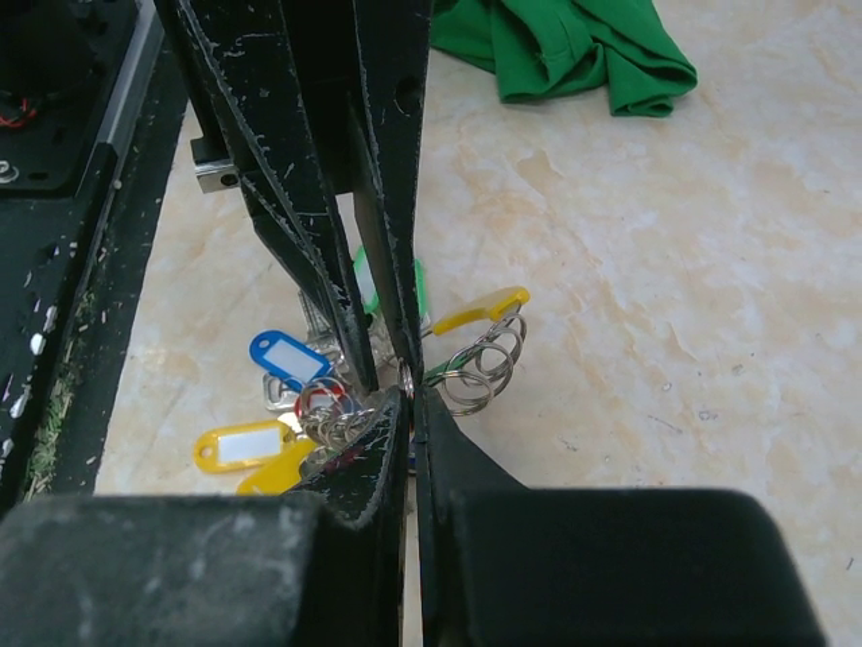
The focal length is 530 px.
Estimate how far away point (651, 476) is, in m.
0.266
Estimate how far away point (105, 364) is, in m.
0.290
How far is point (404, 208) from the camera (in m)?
0.144
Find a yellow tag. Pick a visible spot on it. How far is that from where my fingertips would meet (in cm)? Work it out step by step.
Where the fingertips would meet: pixel (417, 399), depth ≈ 14.9 cm
Yellow tag: pixel (240, 445), depth ≈ 25.8 cm
Forward = object depth - fingertip depth = 25.8 - 14.9 = 10.9 cm
Right of the fingertips ≈ -9.0 cm
Down from the fingertips ≈ 3.7 cm
Straight-line distance = √(forward² + right² + down²) = √(10.9² + (-9.0)² + 3.7²) = 14.6 cm
